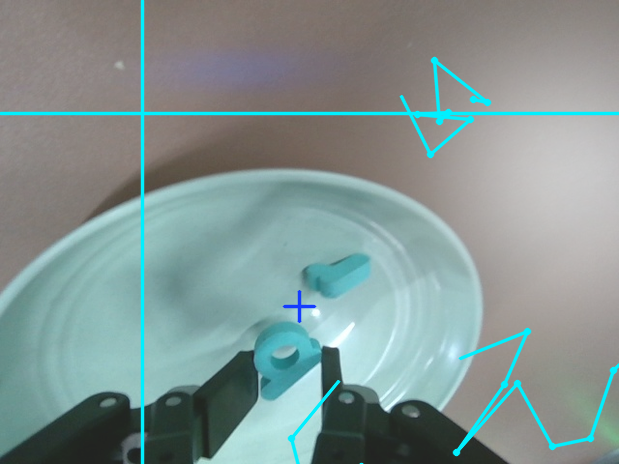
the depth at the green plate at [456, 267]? 15.1 centimetres
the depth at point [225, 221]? 13.4 centimetres
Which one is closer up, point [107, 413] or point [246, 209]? point [107, 413]
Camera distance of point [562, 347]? 24.5 centimetres
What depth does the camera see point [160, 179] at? 12.4 centimetres
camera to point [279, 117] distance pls 12.4 centimetres
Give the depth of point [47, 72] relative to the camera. 10.2 centimetres
